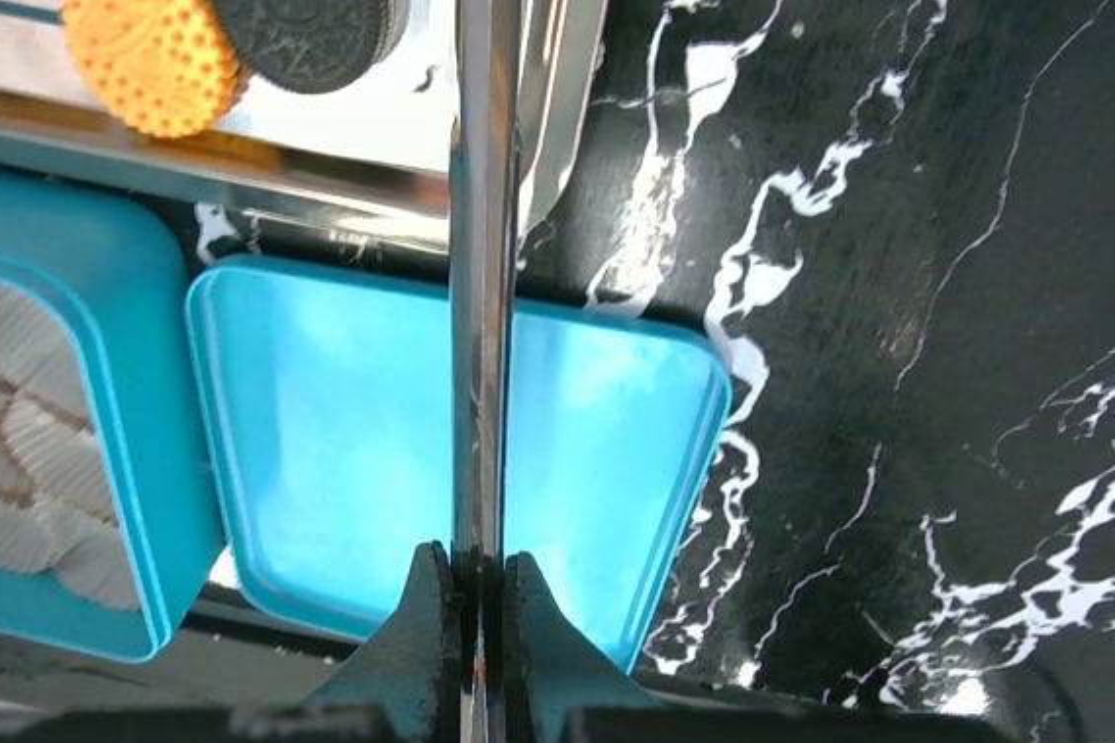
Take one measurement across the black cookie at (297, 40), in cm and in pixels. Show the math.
Physical span ≈ 4.5 cm
Opposite edges: (228, 40), (398, 40)
Span in pixels = 398 - 228 = 170 px
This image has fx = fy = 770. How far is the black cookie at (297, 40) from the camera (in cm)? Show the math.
Distance = focal length * physical span / span in pixels = 770 * 4.5 / 170 = 20.4 cm
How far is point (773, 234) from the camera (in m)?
0.223
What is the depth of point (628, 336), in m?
0.247
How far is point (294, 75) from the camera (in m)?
0.204
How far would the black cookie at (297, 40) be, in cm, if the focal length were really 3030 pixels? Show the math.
Distance = focal length * physical span / span in pixels = 3030 * 4.5 / 170 = 80.2 cm
